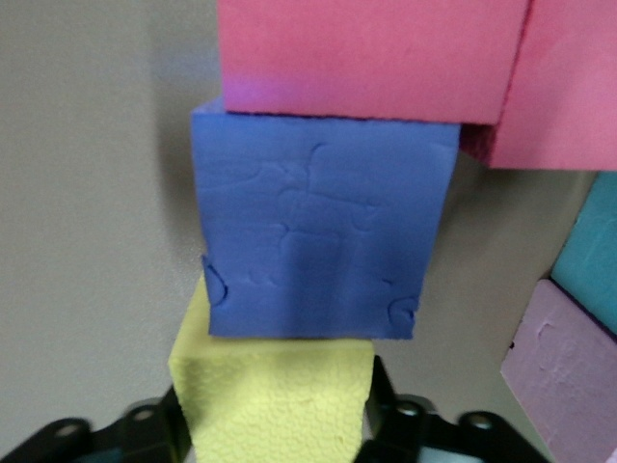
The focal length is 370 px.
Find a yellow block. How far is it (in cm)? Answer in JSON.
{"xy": [275, 399], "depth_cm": 11.4}
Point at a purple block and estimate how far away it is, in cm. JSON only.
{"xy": [565, 381], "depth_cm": 15.3}
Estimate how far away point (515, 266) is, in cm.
17.0
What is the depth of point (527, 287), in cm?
17.5
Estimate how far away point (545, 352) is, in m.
0.165
